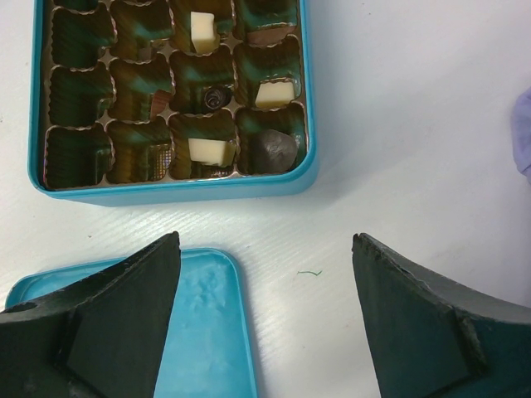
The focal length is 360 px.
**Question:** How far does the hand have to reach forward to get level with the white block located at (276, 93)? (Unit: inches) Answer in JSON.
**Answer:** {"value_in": 4.8}

